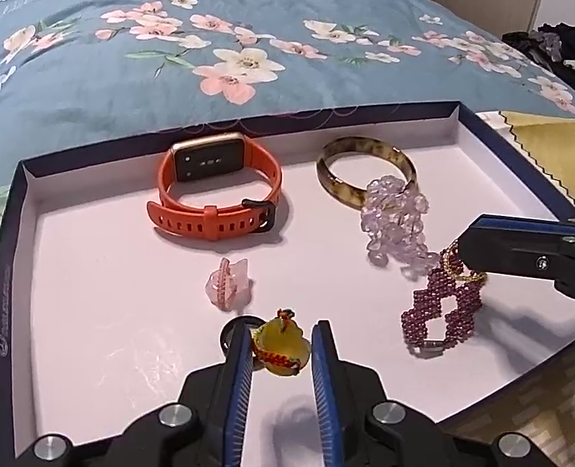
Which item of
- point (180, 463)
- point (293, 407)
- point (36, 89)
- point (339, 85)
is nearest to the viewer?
point (180, 463)

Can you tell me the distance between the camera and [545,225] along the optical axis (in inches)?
5.76

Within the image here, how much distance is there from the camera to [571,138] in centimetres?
32.7

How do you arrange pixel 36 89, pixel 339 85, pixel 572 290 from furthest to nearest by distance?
pixel 339 85, pixel 36 89, pixel 572 290

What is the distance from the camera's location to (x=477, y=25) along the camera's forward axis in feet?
6.314

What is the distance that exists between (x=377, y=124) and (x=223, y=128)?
104 mm

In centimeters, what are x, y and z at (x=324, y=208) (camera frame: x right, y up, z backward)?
(2.1, 1.4, -22.8)

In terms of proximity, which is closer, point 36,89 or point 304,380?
point 304,380

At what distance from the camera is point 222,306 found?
0.178 metres

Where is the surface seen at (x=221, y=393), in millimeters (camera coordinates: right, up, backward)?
(-15, -37, -89)

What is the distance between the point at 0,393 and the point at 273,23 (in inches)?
30.99

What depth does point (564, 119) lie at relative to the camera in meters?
0.346

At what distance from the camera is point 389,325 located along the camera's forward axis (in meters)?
0.179

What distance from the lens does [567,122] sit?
13.30 inches

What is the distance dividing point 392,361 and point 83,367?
0.129 metres

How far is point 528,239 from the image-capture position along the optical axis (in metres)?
0.138

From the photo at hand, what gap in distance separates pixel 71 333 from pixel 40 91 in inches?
14.58

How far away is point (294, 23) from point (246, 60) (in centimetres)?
32.6

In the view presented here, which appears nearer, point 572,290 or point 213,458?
point 213,458

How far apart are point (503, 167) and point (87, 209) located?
26.5 centimetres

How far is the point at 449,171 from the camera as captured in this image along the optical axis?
268 millimetres

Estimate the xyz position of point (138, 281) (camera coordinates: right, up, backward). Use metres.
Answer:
(-0.069, -0.022, -0.183)

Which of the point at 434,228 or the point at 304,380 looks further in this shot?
the point at 434,228
